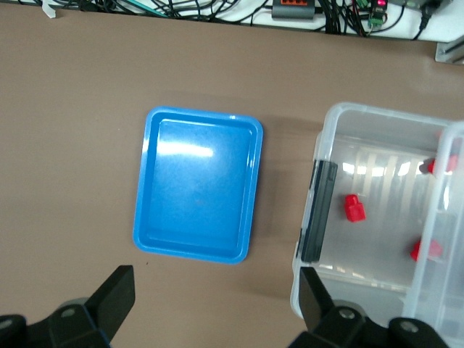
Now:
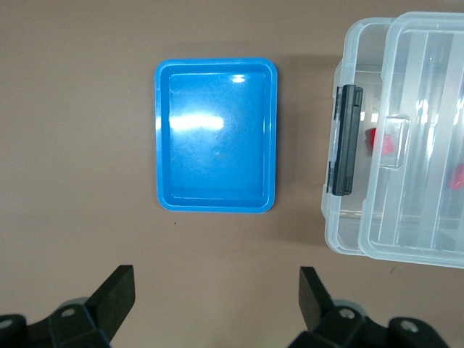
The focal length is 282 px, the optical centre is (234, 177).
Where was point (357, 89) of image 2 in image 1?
[332, 164]
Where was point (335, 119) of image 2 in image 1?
[310, 189]
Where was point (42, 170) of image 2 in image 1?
[18, 195]
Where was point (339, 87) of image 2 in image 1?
[317, 160]
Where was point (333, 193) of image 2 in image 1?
[302, 258]
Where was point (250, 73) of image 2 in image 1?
[237, 129]
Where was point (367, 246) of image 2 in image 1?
hidden
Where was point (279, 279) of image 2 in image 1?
[244, 332]
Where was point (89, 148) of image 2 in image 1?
[71, 179]
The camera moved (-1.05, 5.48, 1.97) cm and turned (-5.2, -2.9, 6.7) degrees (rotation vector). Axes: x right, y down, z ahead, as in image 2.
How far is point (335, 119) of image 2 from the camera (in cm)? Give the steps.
In image 1: (310, 189)
Lens distortion: small
Corrected for the turn = (310, 189) rotated by (5.2, 2.9, -6.7) degrees = (325, 153)
Disparity in y = 153 - 119 = 34 px
Pixels from centre = 153 - 177 = -24 px
Depth = (focal length * move down - pixels from centre * move ahead) / disparity = (282 * 5.48 - (-24) * 1.97) / 34 = (1545.36 - (-47.28)) / 34 = 1592.64 / 34 = 46.8 cm
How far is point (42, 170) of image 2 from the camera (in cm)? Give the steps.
In image 1: (18, 195)
Lens distortion: small
Corrected for the turn = (18, 195) rotated by (5.2, 2.9, -6.7) degrees = (43, 192)
Disparity in y = 192 - 170 = 22 px
Pixels from centre = 192 - 177 = 15 px
Depth = (focal length * move down - pixels from centre * move ahead) / disparity = (282 * 5.48 - 15 * 1.97) / 22 = (1545.36 - 29.55) / 22 = 1515.81 / 22 = 68.9 cm
